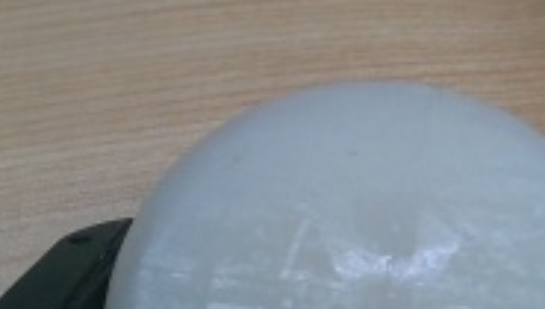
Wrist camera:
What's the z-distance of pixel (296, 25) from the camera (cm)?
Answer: 14.2 cm.
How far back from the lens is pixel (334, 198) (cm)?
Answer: 7.0 cm.
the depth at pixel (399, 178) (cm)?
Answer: 7.1 cm.
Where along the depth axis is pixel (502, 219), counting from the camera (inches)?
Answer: 2.7 in.
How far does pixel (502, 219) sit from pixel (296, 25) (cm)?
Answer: 8.3 cm.
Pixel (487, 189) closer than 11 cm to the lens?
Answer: Yes.
